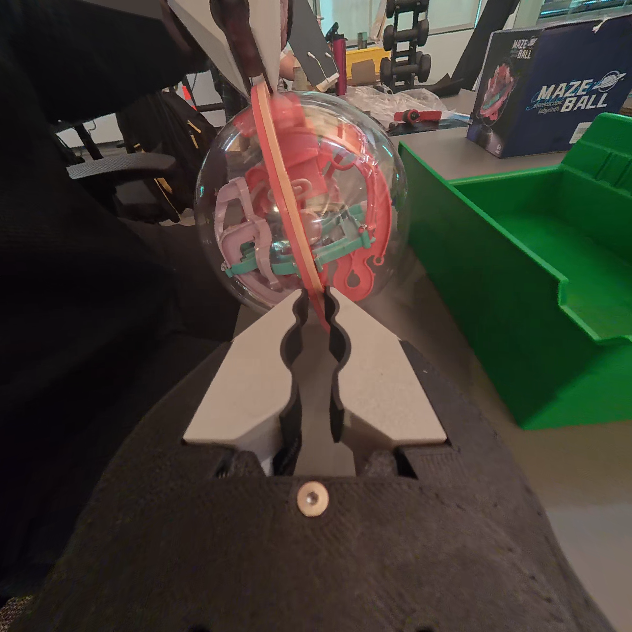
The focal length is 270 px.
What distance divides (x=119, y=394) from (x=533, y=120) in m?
0.720

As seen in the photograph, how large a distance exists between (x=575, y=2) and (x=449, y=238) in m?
5.922

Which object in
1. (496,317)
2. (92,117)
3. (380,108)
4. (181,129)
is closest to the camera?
(496,317)

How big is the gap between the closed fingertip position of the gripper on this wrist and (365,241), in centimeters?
3.9

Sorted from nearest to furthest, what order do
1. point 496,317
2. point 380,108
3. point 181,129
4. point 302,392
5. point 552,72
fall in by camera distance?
point 496,317 → point 302,392 → point 552,72 → point 380,108 → point 181,129

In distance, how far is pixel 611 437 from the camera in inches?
6.25

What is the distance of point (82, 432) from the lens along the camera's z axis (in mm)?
241

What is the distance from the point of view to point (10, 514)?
203mm

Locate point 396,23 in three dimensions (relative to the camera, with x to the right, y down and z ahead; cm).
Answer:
(30.0, -108.4, 98.4)

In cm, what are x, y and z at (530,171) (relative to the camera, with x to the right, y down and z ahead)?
(25.6, -17.3, 31.7)

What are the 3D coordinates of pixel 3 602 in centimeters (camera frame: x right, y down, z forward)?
(-28.3, 25.9, 24.0)

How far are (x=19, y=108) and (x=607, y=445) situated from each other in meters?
0.449

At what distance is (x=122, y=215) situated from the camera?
1260 millimetres

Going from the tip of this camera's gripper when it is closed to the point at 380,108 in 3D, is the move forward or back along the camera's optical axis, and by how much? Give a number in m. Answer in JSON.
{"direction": "forward", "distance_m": 0.654}

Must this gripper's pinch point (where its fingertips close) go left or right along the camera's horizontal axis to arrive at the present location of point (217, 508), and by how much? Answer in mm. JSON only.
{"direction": "left", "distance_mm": 18}

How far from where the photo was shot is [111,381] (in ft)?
0.836

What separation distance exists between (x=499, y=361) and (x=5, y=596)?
442 mm

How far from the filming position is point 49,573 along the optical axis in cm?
23.4

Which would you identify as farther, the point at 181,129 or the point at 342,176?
the point at 181,129

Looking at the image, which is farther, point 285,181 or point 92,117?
point 92,117

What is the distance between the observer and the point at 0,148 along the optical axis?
0.172 meters

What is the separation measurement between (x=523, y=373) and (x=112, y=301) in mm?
300

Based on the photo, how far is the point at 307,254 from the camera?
132 millimetres

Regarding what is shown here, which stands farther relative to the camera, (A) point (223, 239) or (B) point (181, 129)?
(B) point (181, 129)

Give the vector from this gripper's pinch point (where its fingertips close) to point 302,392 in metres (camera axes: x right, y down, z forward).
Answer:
(-0.011, 0.073, 0.049)

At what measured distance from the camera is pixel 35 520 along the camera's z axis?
0.718 feet

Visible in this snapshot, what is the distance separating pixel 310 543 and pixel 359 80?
1907mm
